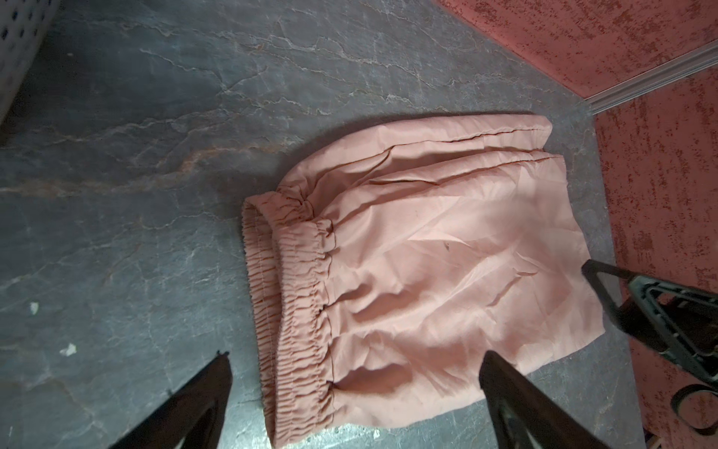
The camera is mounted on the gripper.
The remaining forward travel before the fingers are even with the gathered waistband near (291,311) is 6.3 cm.
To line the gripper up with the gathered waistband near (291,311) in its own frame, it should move 4.1 cm left and 3.5 cm down.
